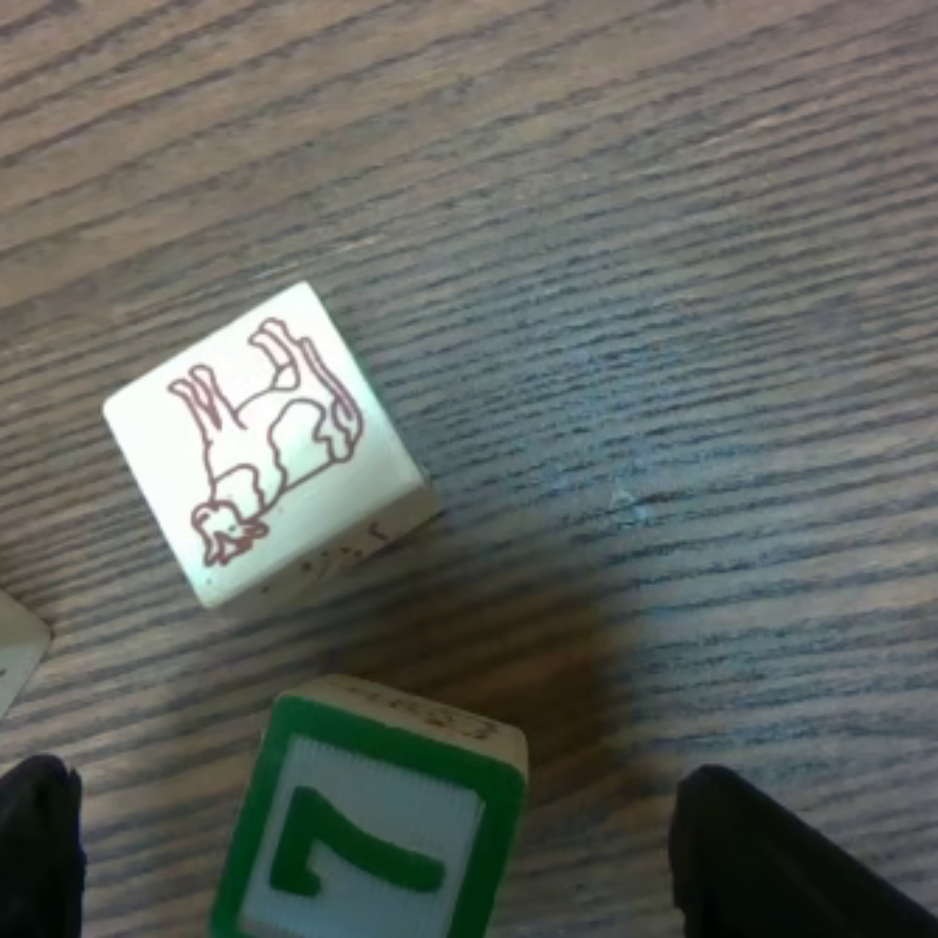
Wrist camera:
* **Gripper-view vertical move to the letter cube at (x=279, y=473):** Up.
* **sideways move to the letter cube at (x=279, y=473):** Left 14 millimeters.
